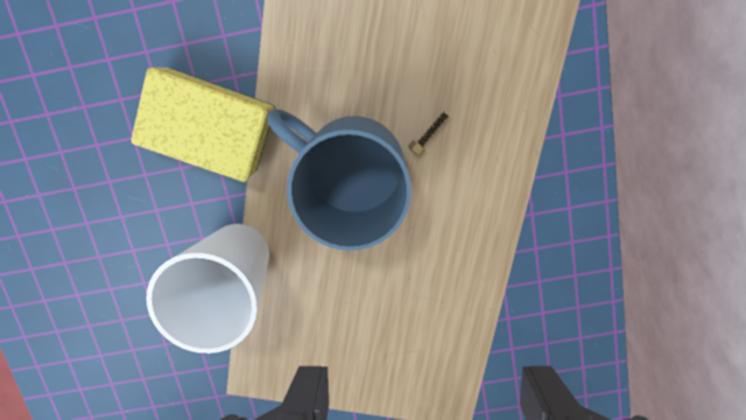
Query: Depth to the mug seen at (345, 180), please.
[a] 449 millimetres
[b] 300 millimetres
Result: a
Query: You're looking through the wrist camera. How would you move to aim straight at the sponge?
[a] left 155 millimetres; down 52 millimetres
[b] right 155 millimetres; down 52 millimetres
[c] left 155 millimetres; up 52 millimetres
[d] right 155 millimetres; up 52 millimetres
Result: c
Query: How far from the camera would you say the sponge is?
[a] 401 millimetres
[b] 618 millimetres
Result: a
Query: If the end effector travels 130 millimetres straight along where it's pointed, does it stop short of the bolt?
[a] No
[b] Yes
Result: b
